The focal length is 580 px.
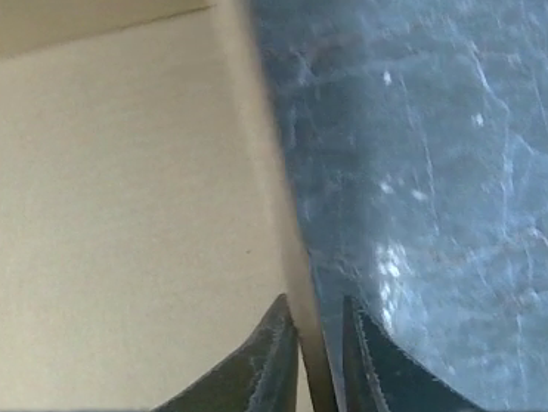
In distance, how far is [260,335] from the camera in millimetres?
114

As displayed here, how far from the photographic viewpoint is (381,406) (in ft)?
0.256

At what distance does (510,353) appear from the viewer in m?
0.176

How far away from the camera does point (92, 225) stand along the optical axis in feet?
0.592

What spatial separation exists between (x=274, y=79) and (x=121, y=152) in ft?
0.166

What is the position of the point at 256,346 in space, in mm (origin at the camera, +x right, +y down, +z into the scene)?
(-3, 26, 108)

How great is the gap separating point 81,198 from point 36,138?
0.074 ft

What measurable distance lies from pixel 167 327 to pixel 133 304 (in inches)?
0.49

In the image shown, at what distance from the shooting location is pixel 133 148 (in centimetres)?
17.9

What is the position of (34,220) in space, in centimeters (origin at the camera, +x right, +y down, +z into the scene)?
(-7.2, 0.5, 18.2)

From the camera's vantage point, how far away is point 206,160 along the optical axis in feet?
0.582

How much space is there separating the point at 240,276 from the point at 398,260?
0.049 metres

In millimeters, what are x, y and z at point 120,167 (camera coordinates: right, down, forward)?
(-46, -11, 179)

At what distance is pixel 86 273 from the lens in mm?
181

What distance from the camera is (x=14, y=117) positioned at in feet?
0.595

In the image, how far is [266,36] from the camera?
0.174m

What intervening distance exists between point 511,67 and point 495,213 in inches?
1.75

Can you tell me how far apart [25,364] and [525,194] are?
6.42 inches
